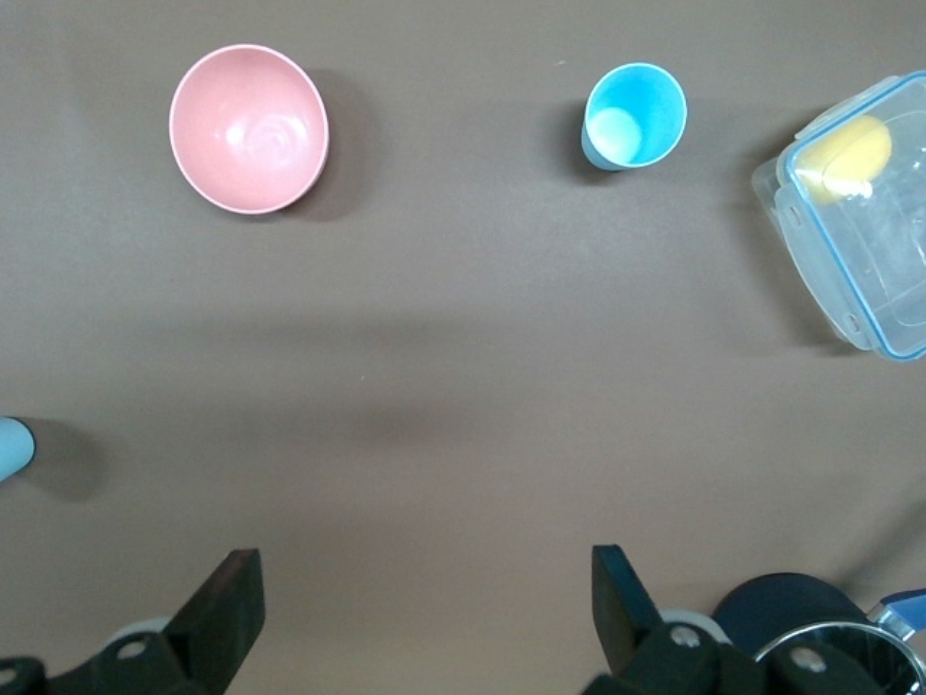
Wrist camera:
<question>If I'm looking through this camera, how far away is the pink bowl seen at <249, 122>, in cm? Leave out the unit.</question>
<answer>49.4</answer>
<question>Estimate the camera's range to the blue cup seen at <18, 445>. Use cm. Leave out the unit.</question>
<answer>54.1</answer>
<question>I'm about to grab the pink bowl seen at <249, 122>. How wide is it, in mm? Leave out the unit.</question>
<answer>130</answer>
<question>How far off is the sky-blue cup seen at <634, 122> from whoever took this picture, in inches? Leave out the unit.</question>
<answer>19.5</answer>
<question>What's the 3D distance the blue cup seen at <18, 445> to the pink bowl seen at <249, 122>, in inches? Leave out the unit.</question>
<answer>15.2</answer>
